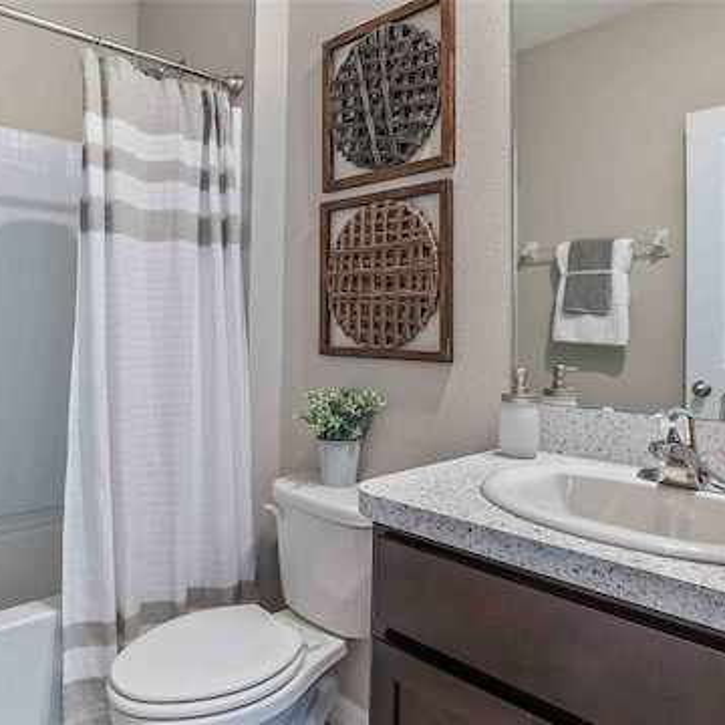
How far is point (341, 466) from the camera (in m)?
1.558
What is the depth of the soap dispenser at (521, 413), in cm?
123.0
